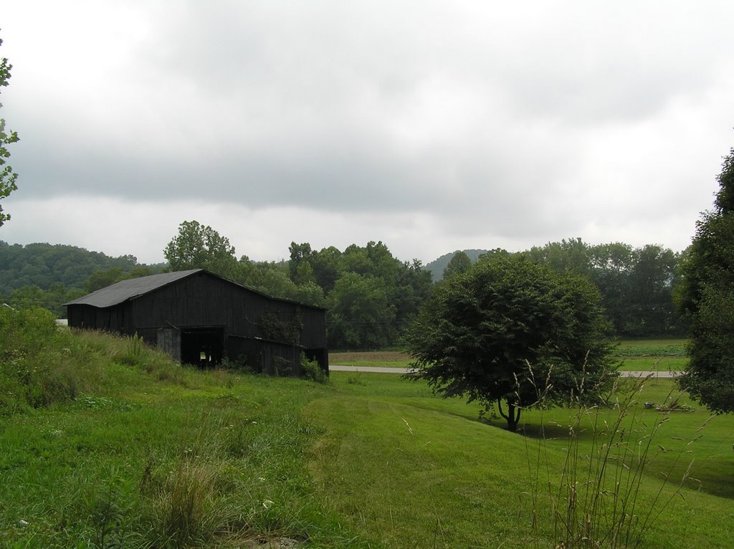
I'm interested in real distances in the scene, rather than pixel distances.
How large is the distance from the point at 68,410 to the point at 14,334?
138 inches

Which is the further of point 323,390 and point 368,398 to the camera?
point 323,390

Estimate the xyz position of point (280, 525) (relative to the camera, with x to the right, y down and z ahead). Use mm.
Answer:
(-897, 2610, 5734)

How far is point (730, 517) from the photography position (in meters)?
7.66

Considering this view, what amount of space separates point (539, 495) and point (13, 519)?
247 inches

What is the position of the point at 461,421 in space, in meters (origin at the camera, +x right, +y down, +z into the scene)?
(2.76, 4.31, 16.16)

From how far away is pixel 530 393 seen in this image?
2092cm

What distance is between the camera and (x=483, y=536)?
6332 mm

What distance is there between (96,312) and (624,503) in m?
35.4

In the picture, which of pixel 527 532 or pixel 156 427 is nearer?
pixel 527 532

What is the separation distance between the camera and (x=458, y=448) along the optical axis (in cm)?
1062

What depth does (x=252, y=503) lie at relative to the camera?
232 inches

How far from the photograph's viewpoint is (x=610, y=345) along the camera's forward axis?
21.5 metres

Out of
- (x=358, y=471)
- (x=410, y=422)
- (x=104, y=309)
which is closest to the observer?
(x=358, y=471)

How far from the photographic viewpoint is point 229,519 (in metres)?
5.47

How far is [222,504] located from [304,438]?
5.20 m

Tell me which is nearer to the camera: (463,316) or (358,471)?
(358,471)

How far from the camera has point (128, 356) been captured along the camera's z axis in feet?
68.4

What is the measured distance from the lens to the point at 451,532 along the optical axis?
6422mm

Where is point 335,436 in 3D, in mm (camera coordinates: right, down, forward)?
(-652, 3303, 11281)

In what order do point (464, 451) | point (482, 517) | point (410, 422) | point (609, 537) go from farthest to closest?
point (410, 422) → point (464, 451) → point (482, 517) → point (609, 537)

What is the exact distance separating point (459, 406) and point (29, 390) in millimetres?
21065

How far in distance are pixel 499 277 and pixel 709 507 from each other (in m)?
13.8
